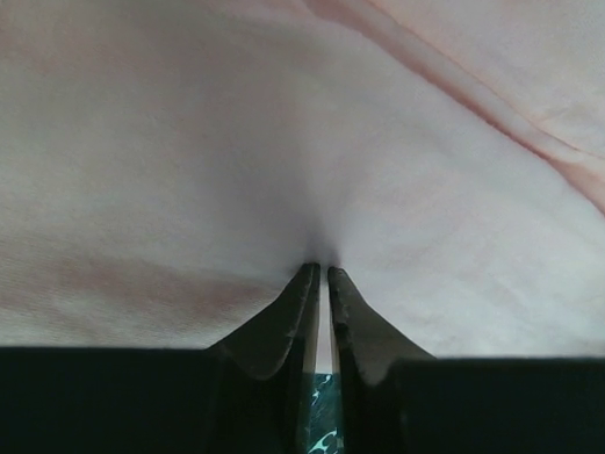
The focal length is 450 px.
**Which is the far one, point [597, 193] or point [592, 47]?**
point [597, 193]

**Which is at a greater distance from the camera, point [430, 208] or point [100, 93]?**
point [430, 208]

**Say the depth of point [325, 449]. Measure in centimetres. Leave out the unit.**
26.3

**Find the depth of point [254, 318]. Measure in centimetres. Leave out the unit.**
10.0

